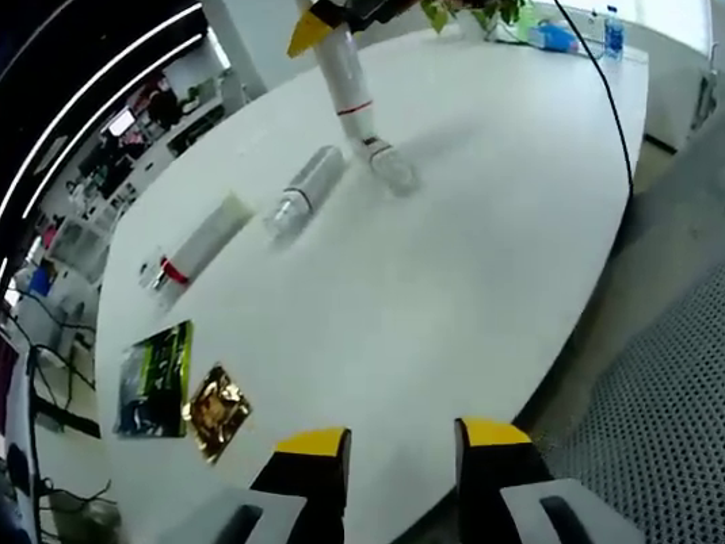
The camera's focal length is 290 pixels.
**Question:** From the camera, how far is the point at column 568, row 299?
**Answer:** about 5.9 inches

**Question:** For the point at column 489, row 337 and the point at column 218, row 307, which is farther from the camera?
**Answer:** the point at column 218, row 307

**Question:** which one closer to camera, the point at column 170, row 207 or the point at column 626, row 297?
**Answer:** the point at column 626, row 297

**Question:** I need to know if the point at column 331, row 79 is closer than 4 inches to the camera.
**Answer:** no

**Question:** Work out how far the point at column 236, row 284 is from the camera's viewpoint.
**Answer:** about 10.3 inches

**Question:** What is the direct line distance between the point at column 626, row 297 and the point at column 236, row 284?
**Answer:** about 12.9 inches

